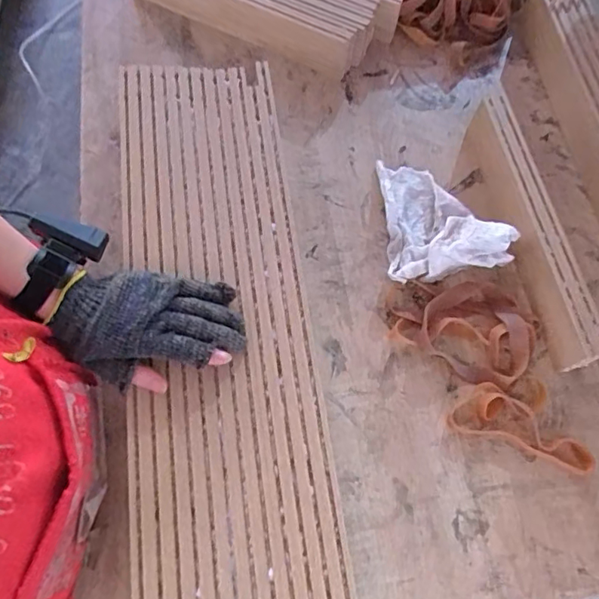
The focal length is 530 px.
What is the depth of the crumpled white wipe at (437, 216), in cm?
64.4
